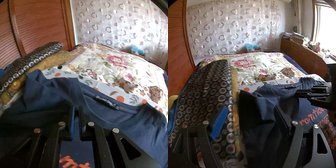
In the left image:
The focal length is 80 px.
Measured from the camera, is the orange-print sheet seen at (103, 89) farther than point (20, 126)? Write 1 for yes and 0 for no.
1
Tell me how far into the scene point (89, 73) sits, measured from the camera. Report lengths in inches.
25.8
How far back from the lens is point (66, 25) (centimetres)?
84.9
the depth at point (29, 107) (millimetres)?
143
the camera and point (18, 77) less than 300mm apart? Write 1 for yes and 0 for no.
1
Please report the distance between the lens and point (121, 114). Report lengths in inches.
5.7
